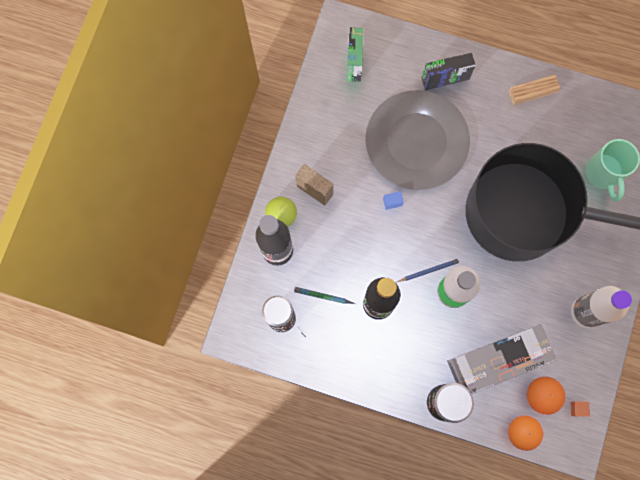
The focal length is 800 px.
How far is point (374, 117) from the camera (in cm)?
156.2
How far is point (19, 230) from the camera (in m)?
1.056
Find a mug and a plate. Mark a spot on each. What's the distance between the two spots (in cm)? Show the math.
Mug: at (616, 161), depth ~ 154.9 cm
Plate: at (417, 140), depth ~ 156.2 cm
Offset across the image ~ 38.4 cm
Depth offset = 156.2 - 154.9 = 1.3 cm
Straight-line distance = sqrt(offset across the image**2 + depth offset**2) = sqrt(38.4**2 + 1.3**2) = 38.4 cm
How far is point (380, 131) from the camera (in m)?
1.560
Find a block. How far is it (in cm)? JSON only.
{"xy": [393, 200], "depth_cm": 150.9}
